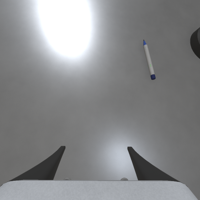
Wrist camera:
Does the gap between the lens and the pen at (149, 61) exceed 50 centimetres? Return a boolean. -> False
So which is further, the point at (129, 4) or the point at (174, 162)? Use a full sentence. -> Of the point at (129, 4) and the point at (174, 162), the more remote from the camera is the point at (129, 4).
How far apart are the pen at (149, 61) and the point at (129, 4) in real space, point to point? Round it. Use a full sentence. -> Going straight from the pen at (149, 61) to the point at (129, 4) covers 15 centimetres.
